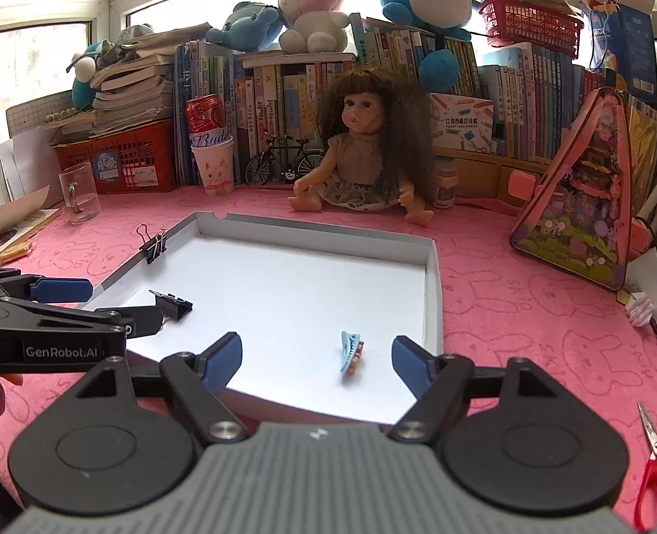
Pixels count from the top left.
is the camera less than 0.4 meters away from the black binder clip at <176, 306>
yep
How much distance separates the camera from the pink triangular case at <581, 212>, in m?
0.31
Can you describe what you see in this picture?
A gripper is held over a shallow white box with a small hair clip and binder clips, on a pink-covered table with a doll, books and plush toys behind it.
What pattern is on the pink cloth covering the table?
The pink cloth has a pattern of rabbit outlines.
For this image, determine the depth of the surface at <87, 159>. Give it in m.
0.57
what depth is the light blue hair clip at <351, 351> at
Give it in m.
0.23
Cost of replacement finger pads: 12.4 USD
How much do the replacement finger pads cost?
The replacement finger pads cost 12.4 USD.
